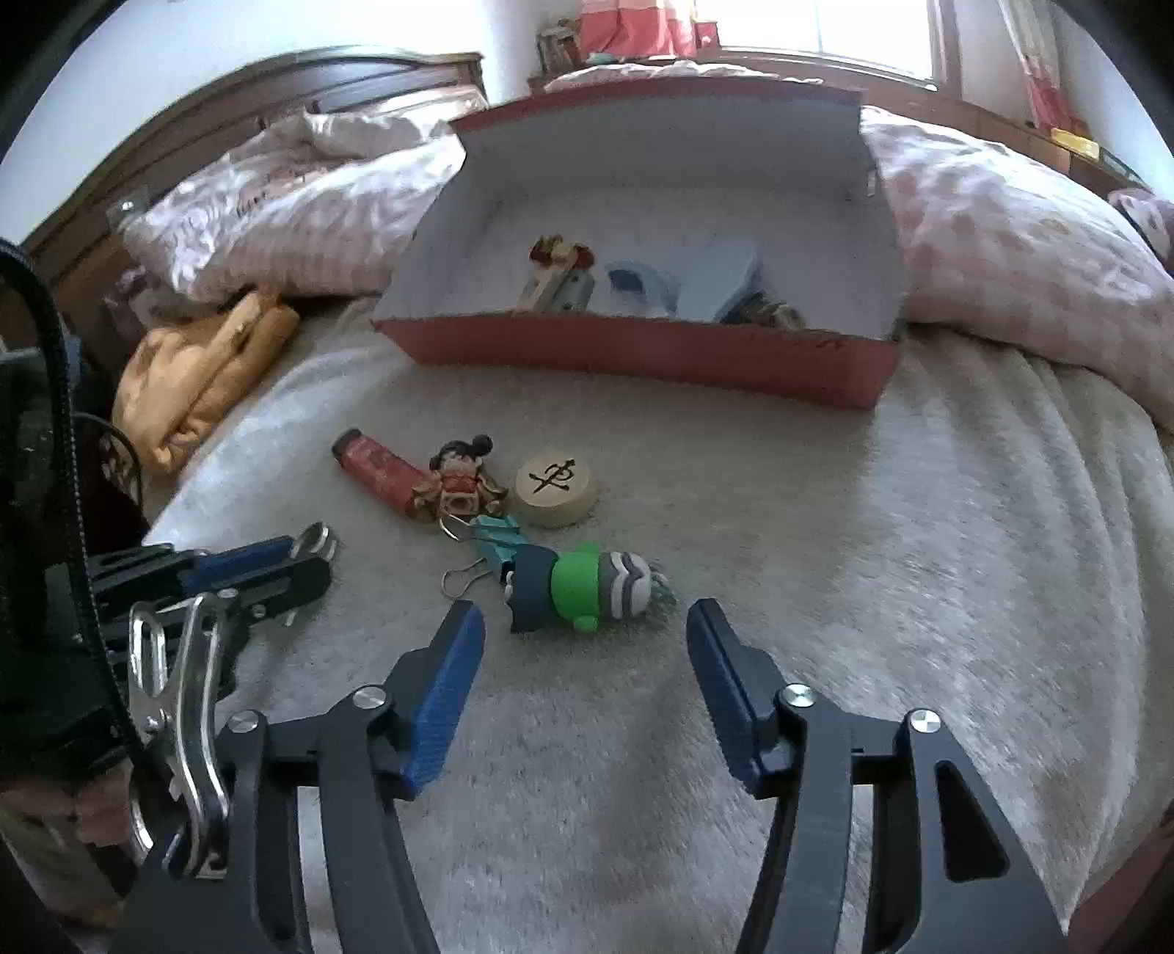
width of the round beige disc (cm) ... 3.1
the cardboard box depth (from camera) (cm) ... 25.4
depth of the round beige disc (cm) ... 16.6
